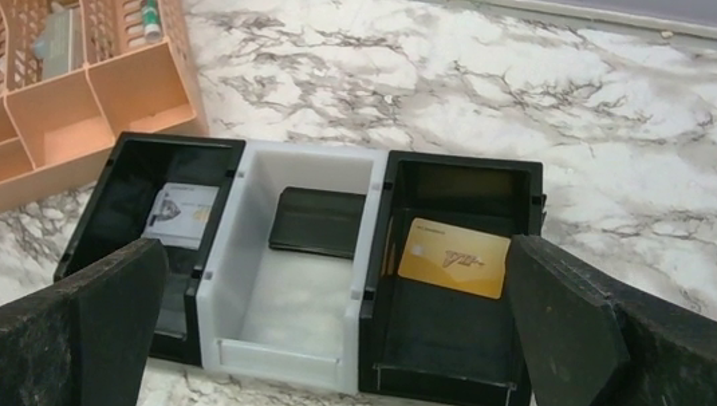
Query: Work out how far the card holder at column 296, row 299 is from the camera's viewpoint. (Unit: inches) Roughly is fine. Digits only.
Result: 20
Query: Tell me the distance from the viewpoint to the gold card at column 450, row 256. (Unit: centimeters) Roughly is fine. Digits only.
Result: 49
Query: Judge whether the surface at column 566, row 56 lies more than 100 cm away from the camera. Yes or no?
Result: no
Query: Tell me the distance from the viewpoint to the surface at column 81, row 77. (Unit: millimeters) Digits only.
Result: 549
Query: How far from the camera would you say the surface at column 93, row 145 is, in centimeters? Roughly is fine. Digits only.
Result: 58
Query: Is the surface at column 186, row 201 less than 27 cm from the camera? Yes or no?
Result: no
